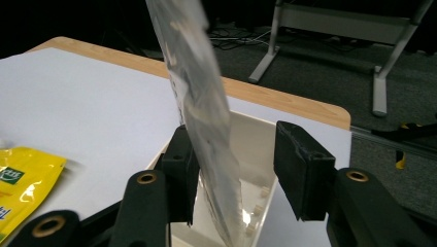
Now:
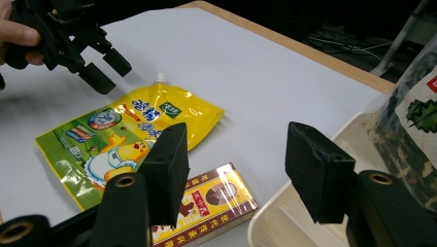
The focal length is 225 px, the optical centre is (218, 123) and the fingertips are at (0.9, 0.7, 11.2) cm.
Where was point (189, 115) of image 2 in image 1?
[32, 175]
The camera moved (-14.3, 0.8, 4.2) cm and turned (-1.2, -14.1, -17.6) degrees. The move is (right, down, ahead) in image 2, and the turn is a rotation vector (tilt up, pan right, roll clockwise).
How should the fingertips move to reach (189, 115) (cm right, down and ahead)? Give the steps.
Same point in image 1: (32, 175)
Lens distortion: small
Without the rotation = (32, 175) rotated by (1.2, 14.1, 17.6) degrees = (106, 121)
Disparity in x = 106 - 189 = -83 px
Pixels from centre = 106 - 218 = -112 px
Depth = (focal length * move right - pixels from centre * move ahead) / disparity = (225 * (-14.3) - (-112) * 4.2) / (-83) = (-3217.5 - (-470.4)) / (-83) = -2747.1 / (-83) = 33.1 cm
Right of the camera = (x - centre x) * depth / focal length = (189 - 218) * 33.1 / 225 = -4.3 cm
Down from the camera = (y - centre y) * depth / focal length = (115 - 123) * 33.1 / 225 = -1.2 cm
Offset = (right, down, depth) - fingertips = (-4.3, -1.2, 33.1) - (0.9, 0.7, 11.2) = (-5.2, -1.9, 21.9) cm
Between the fingers? no
